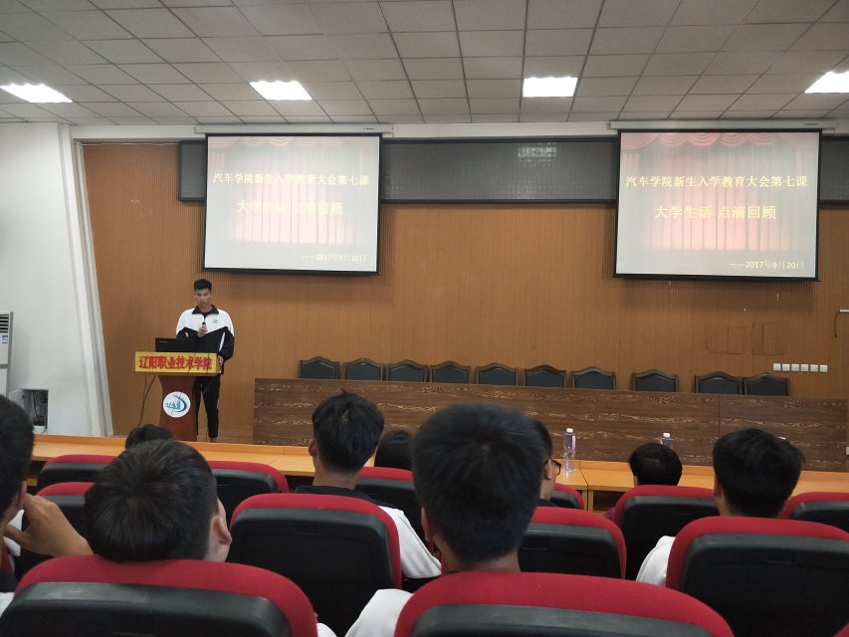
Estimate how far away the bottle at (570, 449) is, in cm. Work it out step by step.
Edge pixels: (570, 427), (567, 476)
True size ≈ 24.9 cm
Size in the image = √((570 - 567)² + (476 - 427)²) = 49 px
Focal length ≈ 610 px
Depth = focal length · true size / size in the image = 610 · 24.9 / 49 = 310.0 cm
